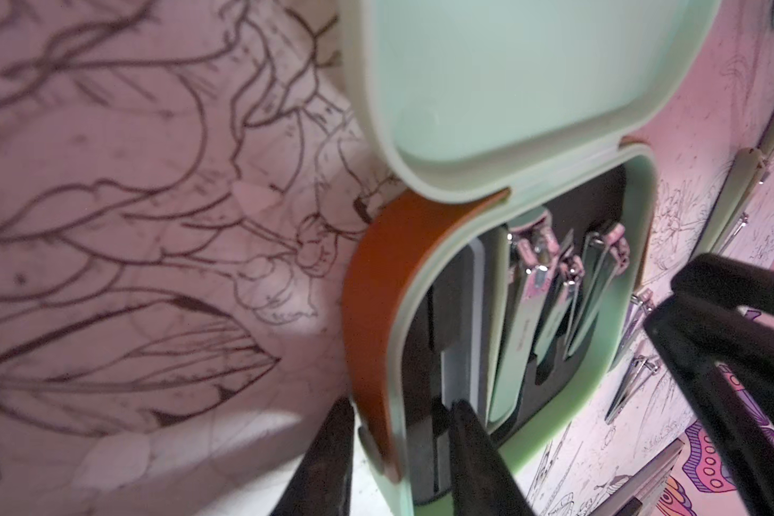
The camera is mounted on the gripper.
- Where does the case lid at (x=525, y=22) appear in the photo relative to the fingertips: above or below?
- above
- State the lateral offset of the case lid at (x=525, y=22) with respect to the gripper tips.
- 2.0 centimetres right
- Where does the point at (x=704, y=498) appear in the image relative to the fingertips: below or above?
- below
